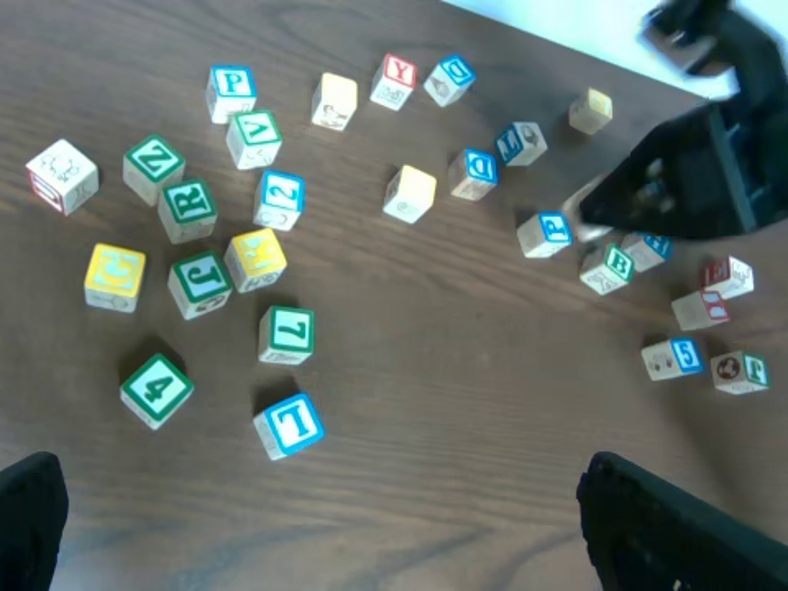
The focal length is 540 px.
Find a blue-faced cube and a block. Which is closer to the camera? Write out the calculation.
Blue-faced cube: pixel (279, 189), depth ~ 38.3 cm
Block: pixel (61, 171), depth ~ 33.4 cm
Depths: 33.4 < 38.3
Closer to the camera: block
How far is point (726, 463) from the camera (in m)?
0.473
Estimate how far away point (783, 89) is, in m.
0.248
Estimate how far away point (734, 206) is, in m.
0.246
